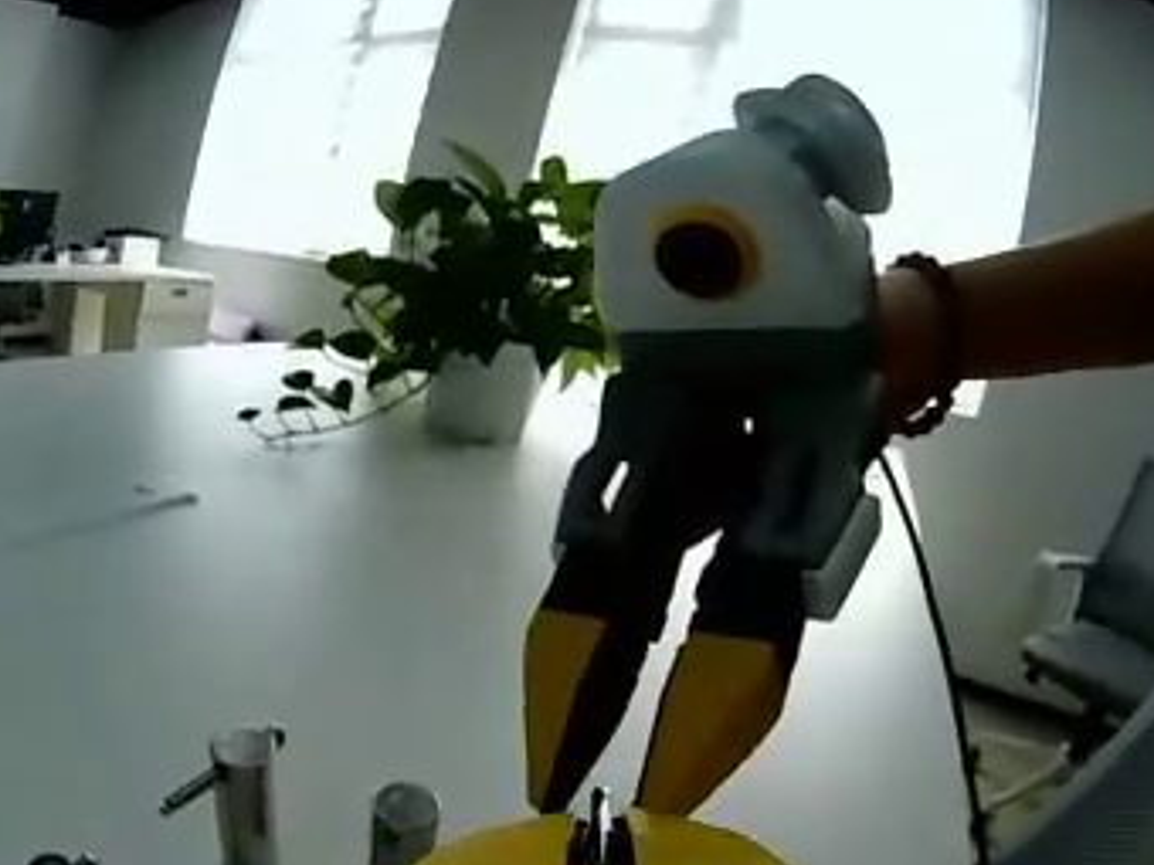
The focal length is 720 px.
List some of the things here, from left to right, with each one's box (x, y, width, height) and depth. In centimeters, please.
white cabinet: [105, 278, 109, 71], 269.6 cm
green potted plant: [241, 142, 370, 302], 76.9 cm

